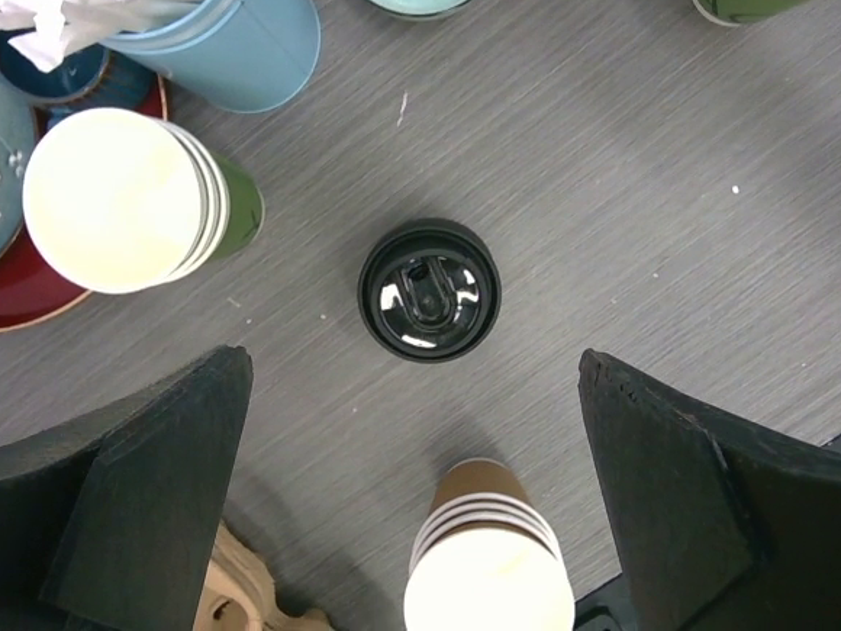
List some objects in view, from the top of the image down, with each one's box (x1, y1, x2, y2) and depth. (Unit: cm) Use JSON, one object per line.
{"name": "white wrapped straw", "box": [9, 25, 119, 73], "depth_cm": 20.9}
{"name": "green paper cup", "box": [161, 122, 265, 267], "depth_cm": 35.3}
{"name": "black plastic lid", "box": [358, 219, 502, 363], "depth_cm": 34.1}
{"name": "brown paper cup", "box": [429, 458, 534, 515], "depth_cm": 38.2}
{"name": "wooden figurine", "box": [194, 524, 334, 631], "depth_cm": 36.2}

